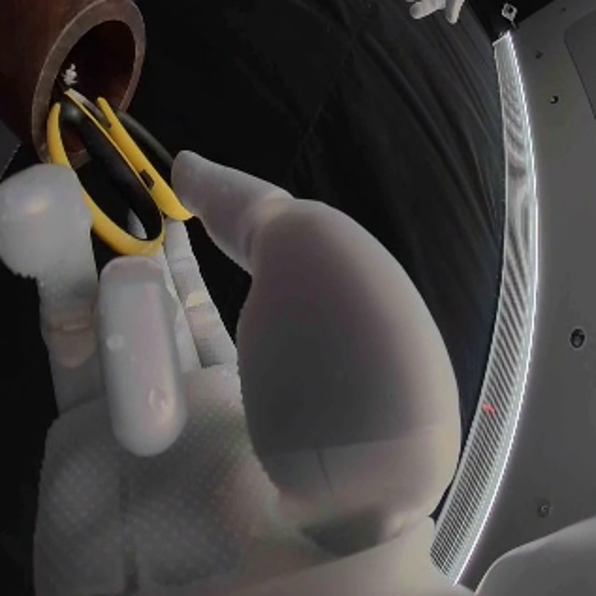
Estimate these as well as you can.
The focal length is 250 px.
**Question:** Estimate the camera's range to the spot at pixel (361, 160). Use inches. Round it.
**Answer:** Approximately 29in.

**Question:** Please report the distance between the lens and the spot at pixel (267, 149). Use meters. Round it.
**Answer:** Approximately 0.59m.

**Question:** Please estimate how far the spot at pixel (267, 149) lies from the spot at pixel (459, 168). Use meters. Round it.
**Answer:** Approximately 1.03m.

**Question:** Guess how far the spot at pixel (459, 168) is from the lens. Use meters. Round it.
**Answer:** Approximately 1.06m.

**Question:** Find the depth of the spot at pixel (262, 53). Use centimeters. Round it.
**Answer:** Approximately 56cm.

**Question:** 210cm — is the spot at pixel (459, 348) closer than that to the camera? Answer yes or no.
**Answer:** Yes.

